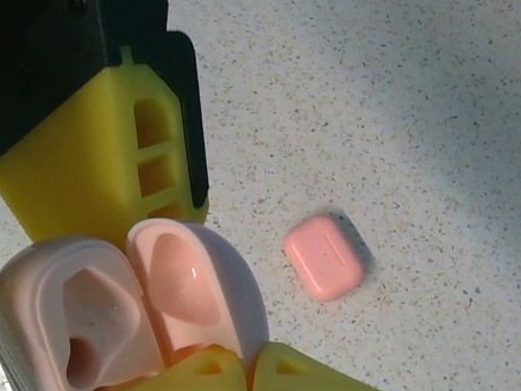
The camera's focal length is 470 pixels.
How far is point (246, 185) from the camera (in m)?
0.371
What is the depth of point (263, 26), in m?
0.416
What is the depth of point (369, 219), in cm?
35.6
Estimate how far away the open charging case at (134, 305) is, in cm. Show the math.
Physical span ~ 4.7 cm
Opposite edges: (0, 359), (245, 262)
Span in the image = sqrt((245 - 0)**2 + (359 - 262)**2) = 264 px
Depth = focal length * physical span / span in the image = 470 * 4.7 / 264 = 8.4 cm
